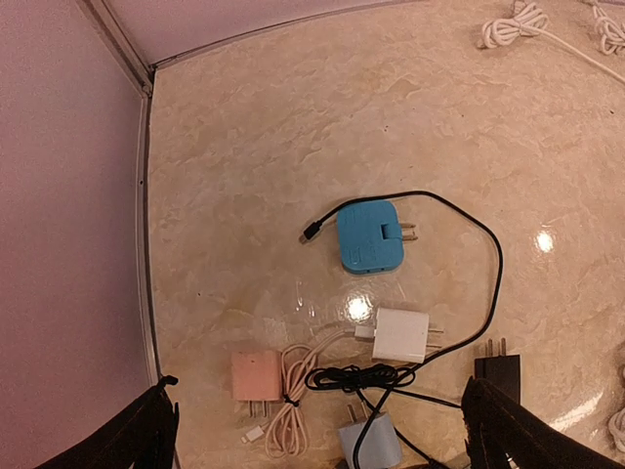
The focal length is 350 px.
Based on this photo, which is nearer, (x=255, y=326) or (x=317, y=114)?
(x=255, y=326)

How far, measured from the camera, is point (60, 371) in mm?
216

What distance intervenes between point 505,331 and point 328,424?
177mm

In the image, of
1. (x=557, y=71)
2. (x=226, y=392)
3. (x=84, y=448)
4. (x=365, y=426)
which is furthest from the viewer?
(x=557, y=71)

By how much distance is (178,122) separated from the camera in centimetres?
41.6

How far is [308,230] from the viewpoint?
1.066ft

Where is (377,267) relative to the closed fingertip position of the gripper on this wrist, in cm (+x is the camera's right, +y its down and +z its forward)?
(5.4, -2.3, 20.1)

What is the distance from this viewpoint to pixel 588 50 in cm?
38.6

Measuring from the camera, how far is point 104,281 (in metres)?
0.319

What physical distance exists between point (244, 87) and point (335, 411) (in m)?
0.394

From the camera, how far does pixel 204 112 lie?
41.5 centimetres

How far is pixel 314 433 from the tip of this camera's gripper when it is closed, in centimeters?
20.6

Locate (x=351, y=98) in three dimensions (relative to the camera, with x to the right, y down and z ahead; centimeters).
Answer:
(4.5, -16.4, 38.9)

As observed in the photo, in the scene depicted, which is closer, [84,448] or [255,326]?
[84,448]

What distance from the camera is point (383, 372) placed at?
261mm

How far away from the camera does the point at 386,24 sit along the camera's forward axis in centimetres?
43.9

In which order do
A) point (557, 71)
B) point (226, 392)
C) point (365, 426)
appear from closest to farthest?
point (365, 426) < point (226, 392) < point (557, 71)

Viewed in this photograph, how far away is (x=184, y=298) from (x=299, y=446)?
0.179 m

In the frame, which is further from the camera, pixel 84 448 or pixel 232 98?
pixel 232 98

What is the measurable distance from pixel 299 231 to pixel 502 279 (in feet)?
0.660

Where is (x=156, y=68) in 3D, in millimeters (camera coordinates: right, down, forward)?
(-263, -279, 492)

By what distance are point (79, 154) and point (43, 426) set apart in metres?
0.280

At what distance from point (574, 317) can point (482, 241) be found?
0.124m

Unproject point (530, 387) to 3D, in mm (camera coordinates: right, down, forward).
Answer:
(195, 137, 247)

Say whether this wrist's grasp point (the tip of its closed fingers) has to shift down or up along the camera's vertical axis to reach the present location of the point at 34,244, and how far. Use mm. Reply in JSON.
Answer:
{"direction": "up", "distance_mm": 43}

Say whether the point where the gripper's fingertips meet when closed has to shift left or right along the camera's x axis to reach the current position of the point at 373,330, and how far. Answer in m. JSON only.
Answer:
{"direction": "right", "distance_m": 0.048}

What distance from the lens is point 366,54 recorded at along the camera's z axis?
417mm
